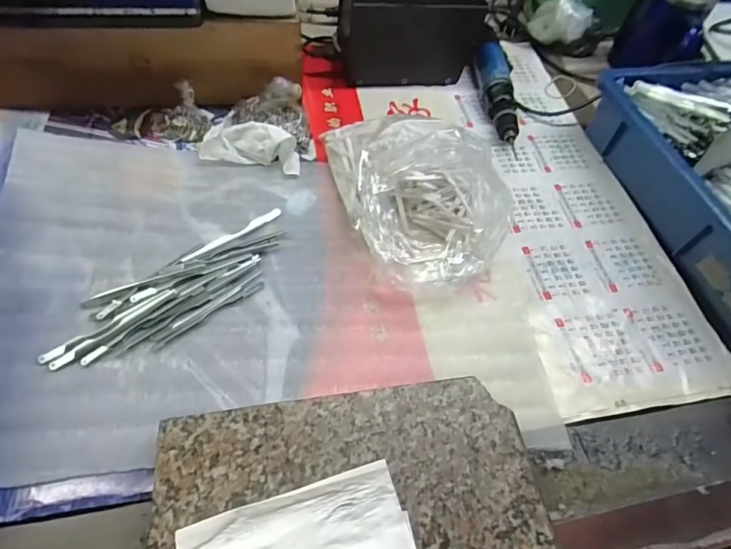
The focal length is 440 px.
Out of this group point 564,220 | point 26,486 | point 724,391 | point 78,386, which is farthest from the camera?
point 564,220

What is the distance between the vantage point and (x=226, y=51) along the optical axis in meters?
0.476

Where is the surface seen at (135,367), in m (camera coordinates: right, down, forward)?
(-0.179, 0.073, 0.342)

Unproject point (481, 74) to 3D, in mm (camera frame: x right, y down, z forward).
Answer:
(151, -261, 573)

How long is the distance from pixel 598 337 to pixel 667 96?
0.311 meters

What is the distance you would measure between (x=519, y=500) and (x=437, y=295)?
172mm

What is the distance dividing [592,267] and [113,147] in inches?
19.65

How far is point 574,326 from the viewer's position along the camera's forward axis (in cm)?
40.1

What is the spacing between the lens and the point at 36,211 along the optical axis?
0.391 meters

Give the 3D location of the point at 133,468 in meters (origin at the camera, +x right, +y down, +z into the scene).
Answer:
(-0.160, 0.134, 0.303)

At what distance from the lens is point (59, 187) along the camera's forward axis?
40.8cm

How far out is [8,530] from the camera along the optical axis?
28.2cm

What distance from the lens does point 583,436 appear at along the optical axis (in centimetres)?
34.7

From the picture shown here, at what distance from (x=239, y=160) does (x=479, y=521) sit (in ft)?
1.276

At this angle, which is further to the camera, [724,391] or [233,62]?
[233,62]

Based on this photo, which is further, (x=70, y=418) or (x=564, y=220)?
(x=564, y=220)

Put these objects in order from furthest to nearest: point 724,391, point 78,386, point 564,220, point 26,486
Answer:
point 564,220 > point 724,391 > point 78,386 > point 26,486

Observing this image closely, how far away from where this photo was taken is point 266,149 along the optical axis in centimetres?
44.8

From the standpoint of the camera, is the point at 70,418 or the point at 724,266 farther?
the point at 724,266

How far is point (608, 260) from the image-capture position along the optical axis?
17.95 inches

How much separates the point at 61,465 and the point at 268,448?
0.144 metres

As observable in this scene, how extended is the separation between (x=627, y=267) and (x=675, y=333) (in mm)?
78

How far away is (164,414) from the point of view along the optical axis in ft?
1.068
